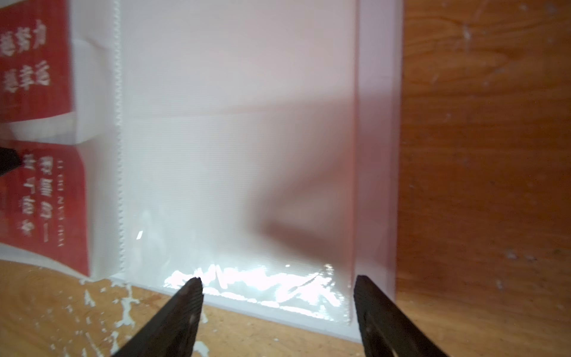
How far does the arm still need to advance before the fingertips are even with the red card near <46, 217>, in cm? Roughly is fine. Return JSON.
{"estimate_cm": 6}
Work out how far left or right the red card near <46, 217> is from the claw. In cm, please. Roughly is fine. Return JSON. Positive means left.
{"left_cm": 19}
